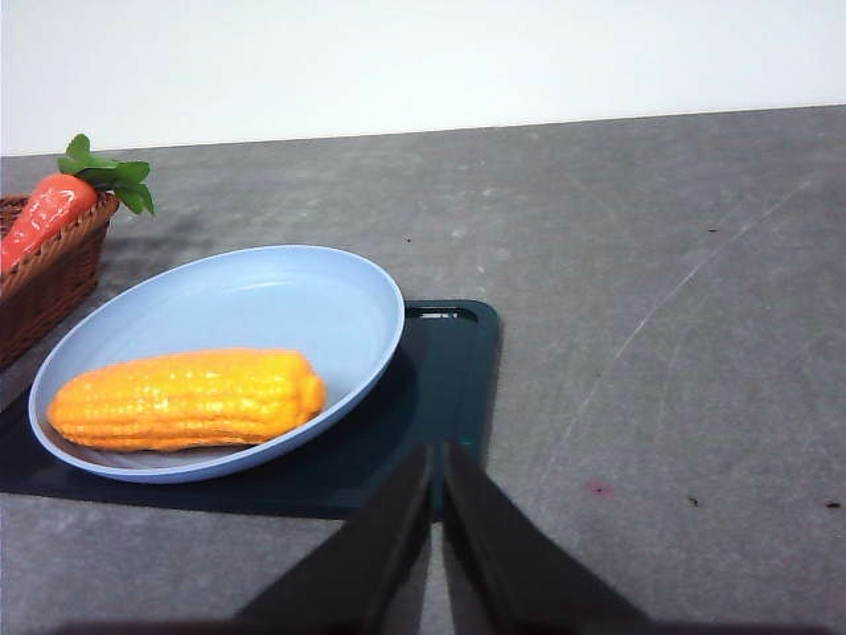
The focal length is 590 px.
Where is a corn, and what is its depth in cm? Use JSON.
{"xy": [221, 396], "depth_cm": 26.5}
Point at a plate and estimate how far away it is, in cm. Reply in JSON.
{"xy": [324, 303], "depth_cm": 38.9}
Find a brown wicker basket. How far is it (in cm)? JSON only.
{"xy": [54, 278], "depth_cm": 40.5}
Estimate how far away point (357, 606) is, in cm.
6.7
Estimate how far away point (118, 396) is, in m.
0.28
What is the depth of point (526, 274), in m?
0.42
